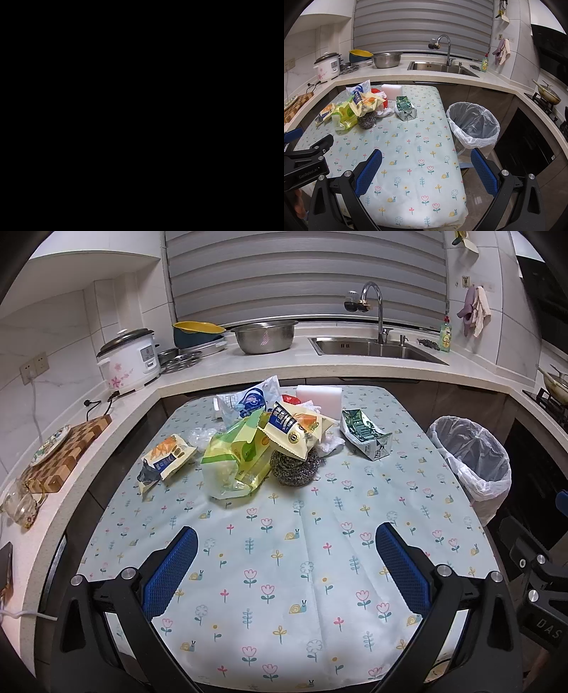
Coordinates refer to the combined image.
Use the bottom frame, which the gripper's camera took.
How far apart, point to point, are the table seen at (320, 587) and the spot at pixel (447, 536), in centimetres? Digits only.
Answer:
19.3
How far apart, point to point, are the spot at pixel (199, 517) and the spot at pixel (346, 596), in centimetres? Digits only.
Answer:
23.2
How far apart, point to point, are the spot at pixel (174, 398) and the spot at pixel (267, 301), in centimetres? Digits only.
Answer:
74.7
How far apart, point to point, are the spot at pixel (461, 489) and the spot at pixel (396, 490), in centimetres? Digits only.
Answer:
13.2
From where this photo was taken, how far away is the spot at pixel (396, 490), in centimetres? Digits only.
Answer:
30.7
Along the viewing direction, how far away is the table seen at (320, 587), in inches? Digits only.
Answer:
8.6
